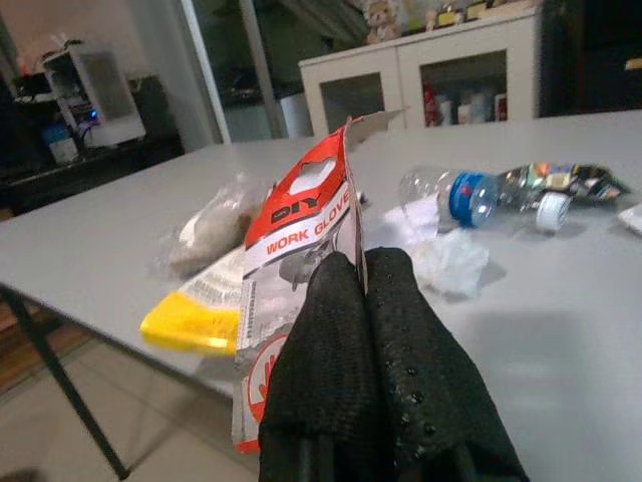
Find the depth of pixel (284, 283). Roughly 13.8 cm.
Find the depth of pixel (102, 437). Roughly 95.4 cm.
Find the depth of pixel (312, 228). Roughly 14.0 cm.
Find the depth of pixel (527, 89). Roughly 102.2 cm.
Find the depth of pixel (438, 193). Roughly 36.4 cm.
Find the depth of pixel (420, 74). Roughly 116.7 cm.
